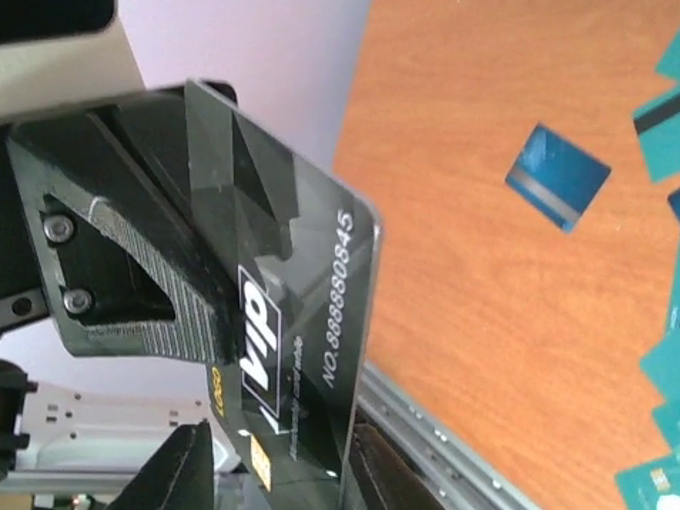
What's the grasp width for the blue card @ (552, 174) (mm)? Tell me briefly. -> A grasp on the blue card @ (552, 174) requires a jaw opening of about 50 mm.
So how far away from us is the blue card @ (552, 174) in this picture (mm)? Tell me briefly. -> In this image, the depth of the blue card @ (552, 174) is roughly 422 mm.
